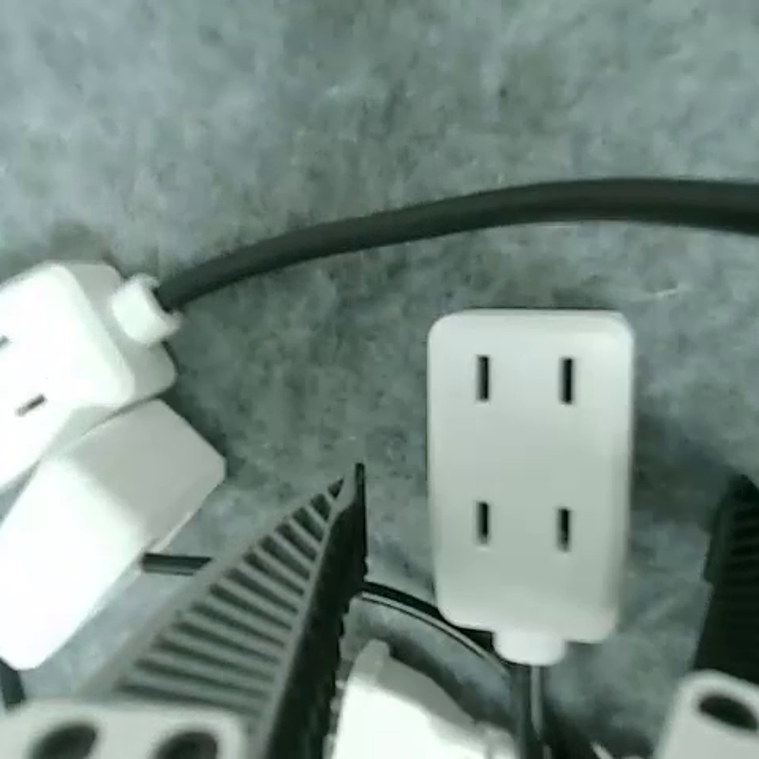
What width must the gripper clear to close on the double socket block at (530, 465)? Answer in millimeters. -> 31
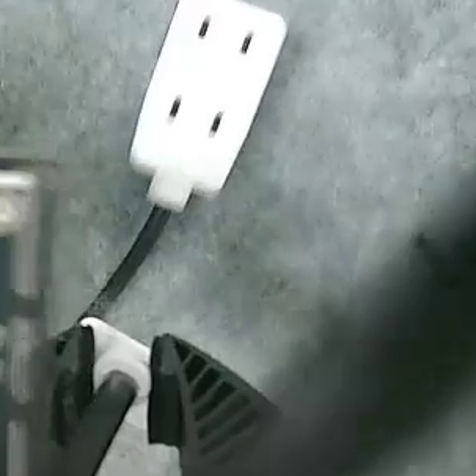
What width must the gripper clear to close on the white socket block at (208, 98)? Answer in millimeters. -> 30
